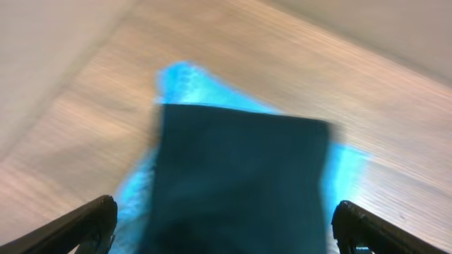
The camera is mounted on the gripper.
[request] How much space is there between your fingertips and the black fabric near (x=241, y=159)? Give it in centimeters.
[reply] 16.9 centimetres
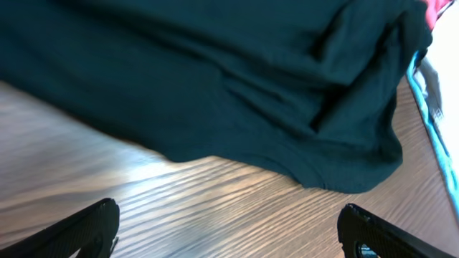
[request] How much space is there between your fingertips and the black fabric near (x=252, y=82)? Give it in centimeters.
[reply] 15.7 centimetres
